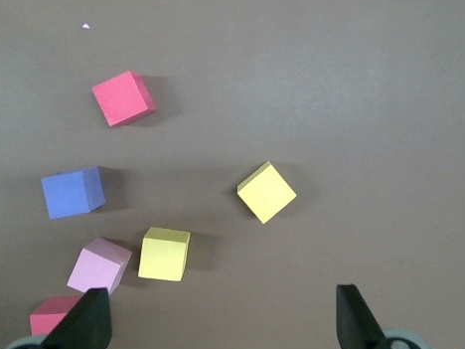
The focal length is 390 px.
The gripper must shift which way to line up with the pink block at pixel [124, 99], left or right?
left
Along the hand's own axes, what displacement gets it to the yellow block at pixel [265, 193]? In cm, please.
3.7 right; 4.7 down; 38.8 forward
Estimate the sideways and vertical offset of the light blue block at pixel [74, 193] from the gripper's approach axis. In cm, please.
23.2 left; 4.3 down
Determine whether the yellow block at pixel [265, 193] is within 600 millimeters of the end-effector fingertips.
yes
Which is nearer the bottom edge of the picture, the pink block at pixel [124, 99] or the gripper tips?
the gripper tips
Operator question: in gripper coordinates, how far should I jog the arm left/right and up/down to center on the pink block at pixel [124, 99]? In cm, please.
15.9 left; 8.7 up
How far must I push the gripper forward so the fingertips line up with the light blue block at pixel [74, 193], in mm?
372
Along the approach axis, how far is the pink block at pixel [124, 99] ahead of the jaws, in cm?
38.3
